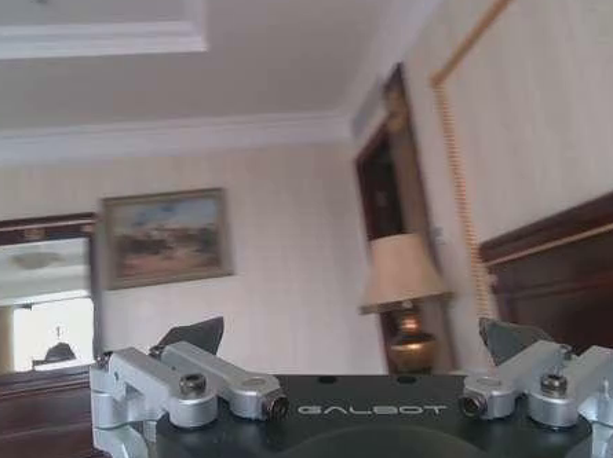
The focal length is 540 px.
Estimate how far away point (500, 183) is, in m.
1.995
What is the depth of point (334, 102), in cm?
383.0
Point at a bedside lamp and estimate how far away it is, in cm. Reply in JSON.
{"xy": [405, 277], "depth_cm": 234.8}
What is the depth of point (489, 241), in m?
1.981
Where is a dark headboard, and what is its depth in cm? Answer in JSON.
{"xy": [601, 273], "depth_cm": 144.9}
